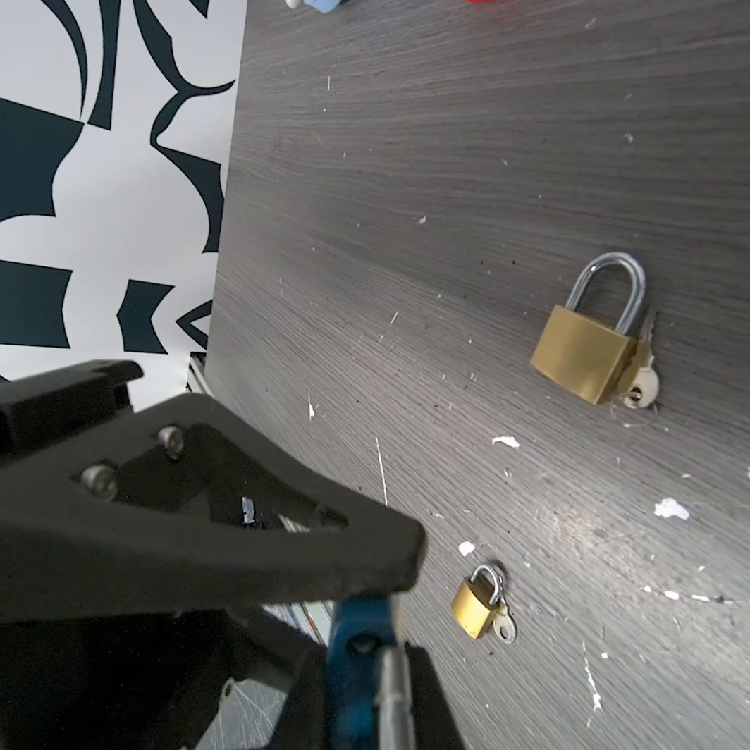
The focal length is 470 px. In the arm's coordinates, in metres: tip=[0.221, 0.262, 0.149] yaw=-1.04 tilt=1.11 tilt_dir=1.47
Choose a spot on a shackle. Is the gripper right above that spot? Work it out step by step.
Shackle: at (395, 712)
Going straight down, the gripper lands at: (685, 574)
Gap right in the image: about 0.024 m (measured parallel to the ground, though from here the point appears left of the landing spot)
Gap up in the image: about 0.005 m (measured parallel to the ground, though from here the point appears below the landing spot)
Image right, in the arm's axes = (cos(yaw), sin(yaw)) = (cos(-1.04), sin(-1.04)) = (0.506, -0.862)
Image up, in the arm's axes = (-sin(yaw), cos(yaw)) = (0.862, 0.506)
Move = gap right * image right + gap up * image up = 0.024 * (0.506, -0.862) + 0.005 * (0.862, 0.506) = (0.016, -0.018) m
New position = tip + move = (0.221, 0.262) + (0.016, -0.018) = (0.237, 0.244) m
Length of the move = sqrt(0.016^2 + (-0.018)^2) = 0.024 m
Lined up (within 0.02 m)? 0.024 >= 0.02, so no
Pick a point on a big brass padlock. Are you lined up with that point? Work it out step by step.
Big brass padlock: at (586, 356)
Going straight down, the gripper lands at: (685, 574)
Gap right in the image: about -0.026 m
Gap up in the image: about 0.074 m
Image right, in the arm's axes = (cos(yaw), sin(yaw)) = (cos(-1.04), sin(-1.04)) = (0.506, -0.862)
Image up, in the arm's axes = (-sin(yaw), cos(yaw)) = (0.862, 0.506)
Move = gap right * image right + gap up * image up = -0.026 * (0.506, -0.862) + 0.074 * (0.862, 0.506) = (0.051, 0.060) m
New position = tip + move = (0.221, 0.262) + (0.051, 0.060) = (0.272, 0.322) m
Length of the move = sqrt(0.051^2 + 0.060^2) = 0.079 m
Lined up (within 0.02 m)? 0.079 >= 0.02, so no
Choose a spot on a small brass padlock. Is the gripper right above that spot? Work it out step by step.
Small brass padlock: at (476, 610)
Going straight down, the gripper lands at: (685, 574)
Gap right in the image: about -0.092 m
Gap up in the image: about -0.034 m
Image right, in the arm's axes = (cos(yaw), sin(yaw)) = (cos(-1.04), sin(-1.04)) = (0.506, -0.862)
Image up, in the arm's axes = (-sin(yaw), cos(yaw)) = (0.862, 0.506)
Move = gap right * image right + gap up * image up = -0.092 * (0.506, -0.862) + (-0.034) * (0.862, 0.506) = (-0.076, 0.062) m
New position = tip + move = (0.221, 0.262) + (-0.076, 0.062) = (0.145, 0.324) m
Length of the move = sqrt((-0.076)^2 + 0.062^2) = 0.098 m
Lined up (within 0.02 m)? 0.098 >= 0.02, so no
